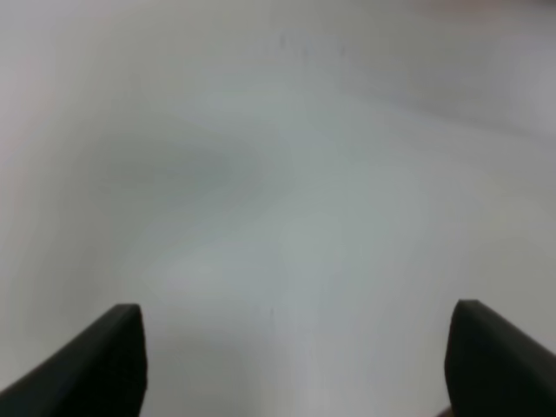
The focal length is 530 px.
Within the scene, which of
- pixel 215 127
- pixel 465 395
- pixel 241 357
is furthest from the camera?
pixel 215 127

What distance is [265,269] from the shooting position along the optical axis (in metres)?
0.364

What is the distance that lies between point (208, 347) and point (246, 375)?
0.031 m

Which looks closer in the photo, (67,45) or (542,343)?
(542,343)

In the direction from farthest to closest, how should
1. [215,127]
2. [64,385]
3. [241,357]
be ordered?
1. [215,127]
2. [241,357]
3. [64,385]

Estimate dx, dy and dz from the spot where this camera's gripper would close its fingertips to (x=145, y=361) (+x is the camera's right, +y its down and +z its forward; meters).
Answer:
(-0.036, 0.006, 0.002)

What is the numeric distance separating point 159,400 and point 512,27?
427 millimetres

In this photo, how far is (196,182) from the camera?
390mm

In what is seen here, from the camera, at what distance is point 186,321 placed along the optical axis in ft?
1.135

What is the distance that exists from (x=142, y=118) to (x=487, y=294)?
0.938ft

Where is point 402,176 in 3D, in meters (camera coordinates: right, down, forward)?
(0.092, -0.027, 0.404)

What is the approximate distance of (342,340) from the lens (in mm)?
346

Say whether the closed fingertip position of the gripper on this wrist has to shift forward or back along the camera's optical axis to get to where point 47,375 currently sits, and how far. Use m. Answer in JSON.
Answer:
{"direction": "back", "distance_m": 0.034}

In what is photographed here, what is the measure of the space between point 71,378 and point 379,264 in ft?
0.988

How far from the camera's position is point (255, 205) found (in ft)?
1.263

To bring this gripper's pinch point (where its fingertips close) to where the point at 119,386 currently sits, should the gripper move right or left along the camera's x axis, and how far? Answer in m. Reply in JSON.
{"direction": "left", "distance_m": 0.036}

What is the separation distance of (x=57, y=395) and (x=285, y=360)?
0.266m

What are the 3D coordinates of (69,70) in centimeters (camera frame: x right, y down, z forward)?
(-17.2, -11.3, 42.7)

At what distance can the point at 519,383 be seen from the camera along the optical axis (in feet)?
0.301

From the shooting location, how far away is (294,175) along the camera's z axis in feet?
1.307

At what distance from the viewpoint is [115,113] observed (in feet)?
1.351

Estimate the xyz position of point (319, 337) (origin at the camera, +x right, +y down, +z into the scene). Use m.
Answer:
(0.024, 0.082, 0.346)

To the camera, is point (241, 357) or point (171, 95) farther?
point (171, 95)

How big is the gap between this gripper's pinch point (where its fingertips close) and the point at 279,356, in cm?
22.4

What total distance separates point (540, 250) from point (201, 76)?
0.293 meters

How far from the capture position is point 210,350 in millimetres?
338

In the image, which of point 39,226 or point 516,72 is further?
point 516,72
